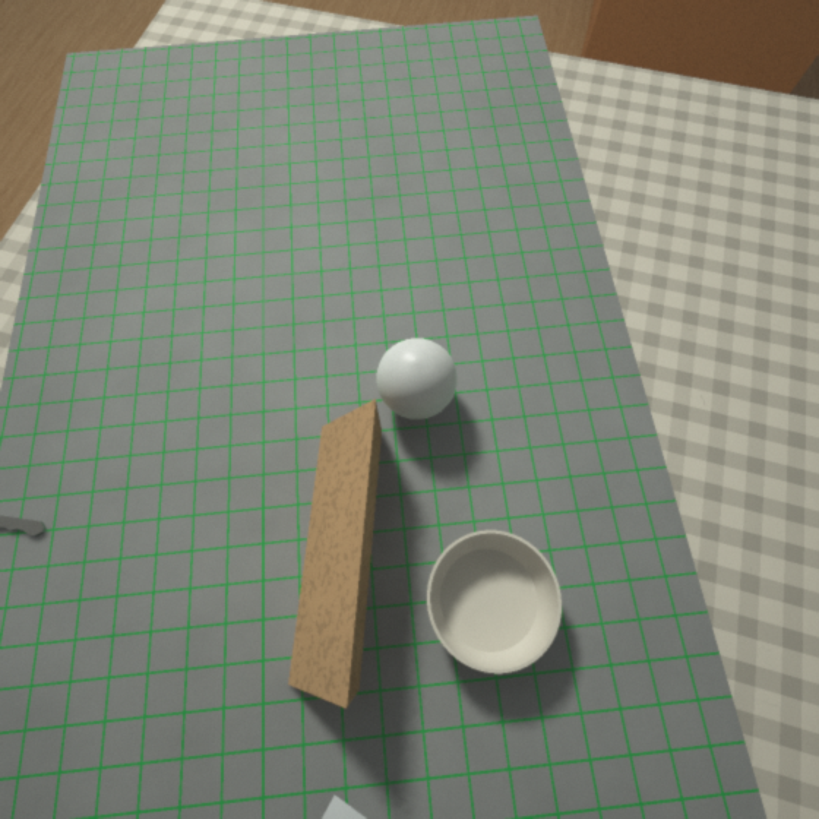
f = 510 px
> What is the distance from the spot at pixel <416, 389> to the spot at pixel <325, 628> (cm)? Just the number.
11.5
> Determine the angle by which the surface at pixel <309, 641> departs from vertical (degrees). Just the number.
36
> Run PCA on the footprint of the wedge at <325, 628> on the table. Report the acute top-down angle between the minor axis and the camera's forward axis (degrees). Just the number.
86
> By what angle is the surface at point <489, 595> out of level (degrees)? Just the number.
0
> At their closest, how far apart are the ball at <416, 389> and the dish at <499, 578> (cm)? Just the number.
6.2
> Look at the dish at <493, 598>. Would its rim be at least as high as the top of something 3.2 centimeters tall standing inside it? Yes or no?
No
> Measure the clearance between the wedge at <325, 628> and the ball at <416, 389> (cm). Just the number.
0.8
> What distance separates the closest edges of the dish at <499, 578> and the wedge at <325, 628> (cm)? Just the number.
2.9
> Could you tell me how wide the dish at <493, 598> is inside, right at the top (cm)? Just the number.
5.7
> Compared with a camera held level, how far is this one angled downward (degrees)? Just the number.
69
